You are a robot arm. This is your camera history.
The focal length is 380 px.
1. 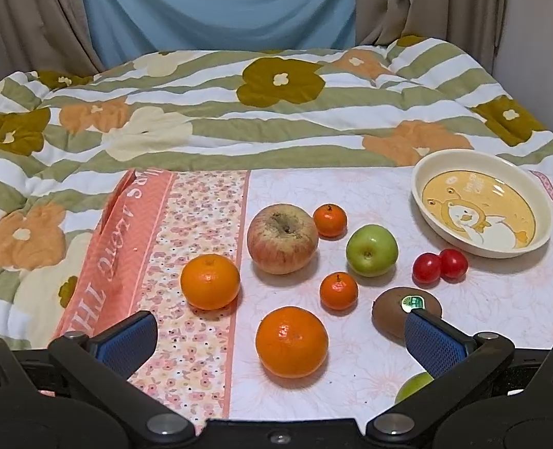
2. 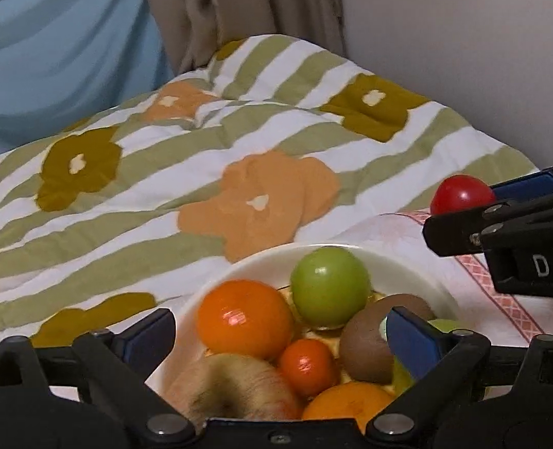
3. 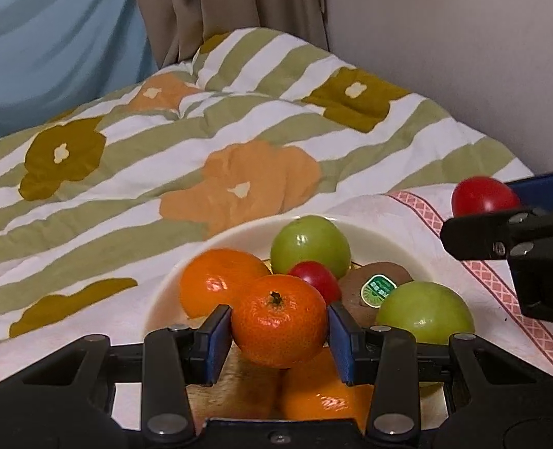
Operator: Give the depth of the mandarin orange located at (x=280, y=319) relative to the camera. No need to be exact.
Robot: 13 cm
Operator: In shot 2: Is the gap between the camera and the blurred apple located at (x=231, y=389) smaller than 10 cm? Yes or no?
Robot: no
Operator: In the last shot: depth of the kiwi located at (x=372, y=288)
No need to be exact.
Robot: 22 cm
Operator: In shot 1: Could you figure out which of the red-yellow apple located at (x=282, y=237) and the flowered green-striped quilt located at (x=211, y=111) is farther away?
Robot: the flowered green-striped quilt
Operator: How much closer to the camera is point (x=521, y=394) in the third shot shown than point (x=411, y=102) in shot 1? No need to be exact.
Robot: 91 cm
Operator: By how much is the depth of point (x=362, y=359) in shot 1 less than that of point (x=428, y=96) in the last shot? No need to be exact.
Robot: 69 cm
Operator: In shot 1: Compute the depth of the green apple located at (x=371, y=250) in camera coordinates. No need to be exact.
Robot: 37 cm
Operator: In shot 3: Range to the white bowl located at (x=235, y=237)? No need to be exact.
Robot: 28 cm
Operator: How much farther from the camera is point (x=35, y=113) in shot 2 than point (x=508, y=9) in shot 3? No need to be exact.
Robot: 54 cm
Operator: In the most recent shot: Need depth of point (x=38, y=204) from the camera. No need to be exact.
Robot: 72 cm
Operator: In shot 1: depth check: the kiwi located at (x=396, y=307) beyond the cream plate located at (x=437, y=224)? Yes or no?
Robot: no
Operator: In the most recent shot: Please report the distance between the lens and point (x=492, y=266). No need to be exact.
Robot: 26 cm
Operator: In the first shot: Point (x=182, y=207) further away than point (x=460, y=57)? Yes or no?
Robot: no
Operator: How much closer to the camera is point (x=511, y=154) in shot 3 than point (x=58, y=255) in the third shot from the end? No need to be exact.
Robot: 12 cm
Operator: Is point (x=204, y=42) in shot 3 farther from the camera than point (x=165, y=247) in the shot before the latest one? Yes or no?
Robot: yes
